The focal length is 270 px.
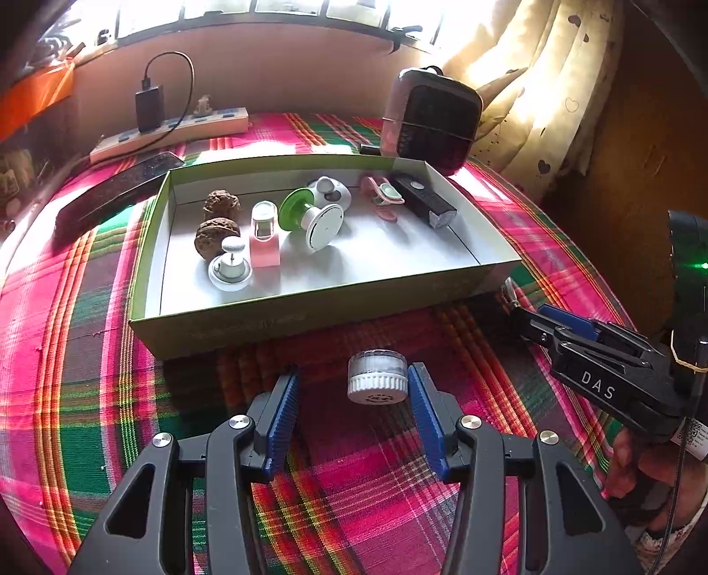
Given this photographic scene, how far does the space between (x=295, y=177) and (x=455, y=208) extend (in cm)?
14.3

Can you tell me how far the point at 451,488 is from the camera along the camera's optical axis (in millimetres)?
103

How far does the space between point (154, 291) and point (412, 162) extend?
24.5 cm

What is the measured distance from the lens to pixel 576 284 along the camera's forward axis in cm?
25.0

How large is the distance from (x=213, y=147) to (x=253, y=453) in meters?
0.342

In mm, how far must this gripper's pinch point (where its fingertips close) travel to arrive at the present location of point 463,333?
80

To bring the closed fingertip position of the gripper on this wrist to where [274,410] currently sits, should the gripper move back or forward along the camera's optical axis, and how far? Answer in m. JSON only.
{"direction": "back", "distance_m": 0.046}

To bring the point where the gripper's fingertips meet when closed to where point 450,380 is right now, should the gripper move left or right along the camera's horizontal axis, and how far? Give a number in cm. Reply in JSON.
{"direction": "right", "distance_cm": 5.4}

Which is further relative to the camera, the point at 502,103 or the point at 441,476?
the point at 502,103

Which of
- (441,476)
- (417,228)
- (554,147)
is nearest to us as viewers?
(441,476)

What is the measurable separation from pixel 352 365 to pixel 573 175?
42.58 inches

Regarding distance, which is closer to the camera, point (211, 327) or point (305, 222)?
point (211, 327)

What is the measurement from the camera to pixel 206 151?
25.9cm

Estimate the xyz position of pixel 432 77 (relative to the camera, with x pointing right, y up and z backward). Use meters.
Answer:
(0.087, 0.247, -0.217)

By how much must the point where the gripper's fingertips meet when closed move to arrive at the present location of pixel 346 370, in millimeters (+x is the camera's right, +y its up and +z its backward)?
(-3, -1, -4)

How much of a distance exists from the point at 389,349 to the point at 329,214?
0.088 meters

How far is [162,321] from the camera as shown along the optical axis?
90 mm

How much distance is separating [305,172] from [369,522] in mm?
245

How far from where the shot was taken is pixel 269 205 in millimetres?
167

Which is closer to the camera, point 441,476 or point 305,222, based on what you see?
point 441,476

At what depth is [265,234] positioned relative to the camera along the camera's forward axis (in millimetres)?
153

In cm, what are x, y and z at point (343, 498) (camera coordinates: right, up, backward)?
(-0.5, -8.5, -9.5)

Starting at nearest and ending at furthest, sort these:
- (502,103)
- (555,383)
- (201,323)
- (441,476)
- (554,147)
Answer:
1. (441,476)
2. (201,323)
3. (555,383)
4. (502,103)
5. (554,147)

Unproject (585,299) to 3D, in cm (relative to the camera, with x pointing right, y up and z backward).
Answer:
(27.3, 0.2, -23.6)

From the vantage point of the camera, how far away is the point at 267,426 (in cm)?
7.5

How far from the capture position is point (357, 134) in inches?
14.89

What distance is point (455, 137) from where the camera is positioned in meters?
0.268
